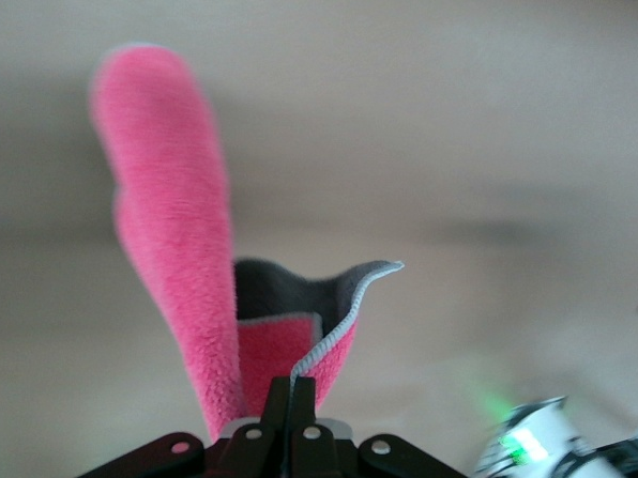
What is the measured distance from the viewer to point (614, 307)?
0.93m

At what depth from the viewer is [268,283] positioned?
24.3 centimetres

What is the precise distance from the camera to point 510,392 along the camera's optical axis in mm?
926

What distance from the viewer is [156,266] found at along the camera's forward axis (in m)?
0.21

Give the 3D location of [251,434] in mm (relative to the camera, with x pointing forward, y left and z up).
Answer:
(115, 19, -55)

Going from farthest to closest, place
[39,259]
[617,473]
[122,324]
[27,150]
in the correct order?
1. [617,473]
2. [122,324]
3. [39,259]
4. [27,150]

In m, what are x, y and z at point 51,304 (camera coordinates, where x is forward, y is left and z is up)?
(0.453, 0.295, -0.072)

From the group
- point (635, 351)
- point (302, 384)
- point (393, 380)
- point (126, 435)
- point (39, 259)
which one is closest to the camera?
point (302, 384)

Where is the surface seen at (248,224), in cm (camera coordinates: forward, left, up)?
(49.8, 8.4, 1.8)

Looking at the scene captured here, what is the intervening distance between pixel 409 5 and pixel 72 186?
40.1cm

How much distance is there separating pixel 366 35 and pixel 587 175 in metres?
0.47

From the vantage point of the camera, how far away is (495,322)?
0.78 metres

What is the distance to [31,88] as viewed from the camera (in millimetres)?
362

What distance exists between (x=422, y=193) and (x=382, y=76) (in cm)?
17.1

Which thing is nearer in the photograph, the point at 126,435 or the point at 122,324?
the point at 122,324

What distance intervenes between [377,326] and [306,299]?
1.498 ft

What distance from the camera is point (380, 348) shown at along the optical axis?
0.69 m

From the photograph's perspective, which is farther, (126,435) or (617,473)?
(617,473)

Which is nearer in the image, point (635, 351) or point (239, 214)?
point (239, 214)

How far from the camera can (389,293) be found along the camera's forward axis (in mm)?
639

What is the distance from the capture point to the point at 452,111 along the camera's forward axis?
0.53 meters

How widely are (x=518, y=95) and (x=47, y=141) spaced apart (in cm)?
56.1

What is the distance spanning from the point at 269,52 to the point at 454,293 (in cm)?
48.1
